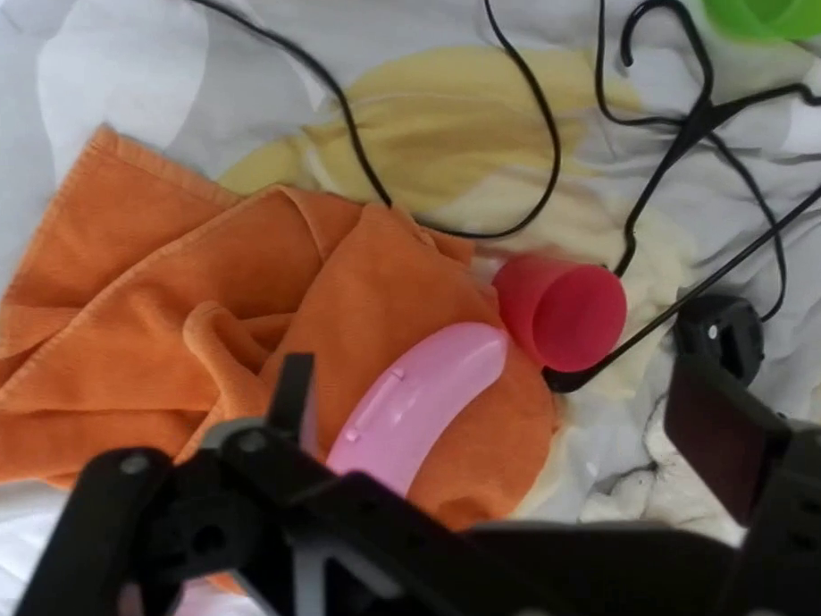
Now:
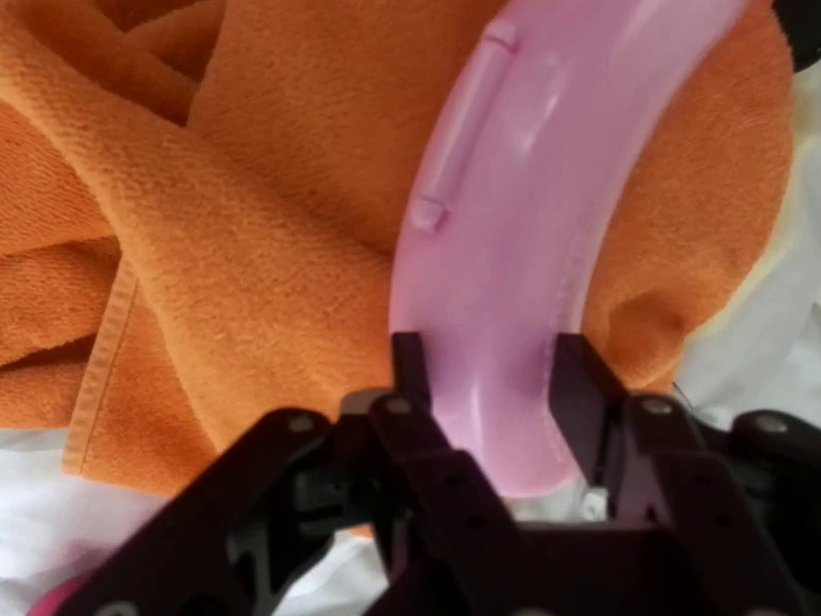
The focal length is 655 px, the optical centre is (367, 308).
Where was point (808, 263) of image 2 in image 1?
[572, 497]
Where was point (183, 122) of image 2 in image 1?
[258, 374]
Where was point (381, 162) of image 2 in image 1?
[345, 416]
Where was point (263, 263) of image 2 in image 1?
hidden
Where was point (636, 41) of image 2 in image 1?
[449, 400]
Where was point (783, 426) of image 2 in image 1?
on the gripper
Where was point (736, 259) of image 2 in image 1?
[513, 488]
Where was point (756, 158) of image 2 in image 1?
[526, 438]
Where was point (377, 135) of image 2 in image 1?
[345, 404]
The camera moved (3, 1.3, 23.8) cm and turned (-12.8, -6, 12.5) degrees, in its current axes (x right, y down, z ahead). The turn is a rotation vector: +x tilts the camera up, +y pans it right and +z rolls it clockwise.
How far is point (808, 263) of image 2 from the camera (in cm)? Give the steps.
Match in image 1: (572, 497)
Lens distortion: small
Without the rotation = (572, 497) rotated by (12.8, 6, -12.5) degrees = (663, 295)
Shift in x = 663 - 808 = -145 px
Pixels from centre = 663 - 367 = 296 px
Depth = (focal length * move right - pixels from centre * move ahead) / shift = (655 * 3 - 296 * 23.8) / (-145) = (1965 - 7044.8) / (-145) = -5079.8 / (-145) = 35.0 cm
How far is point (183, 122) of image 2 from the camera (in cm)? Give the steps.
Match in image 1: (258, 374)
Lens distortion: small
Without the rotation = (258, 374) rotated by (12.8, 6, -12.5) degrees = (328, 243)
Shift in x = 328 - 183 = 145 px
Pixels from centre = 328 - 367 = -39 px
Depth = (focal length * move right - pixels from centre * move ahead) / shift = (655 * 3 - (-39) * 23.8) / 145 = (1965 - (-928.2)) / 145 = 2893.2 / 145 = 20.0 cm
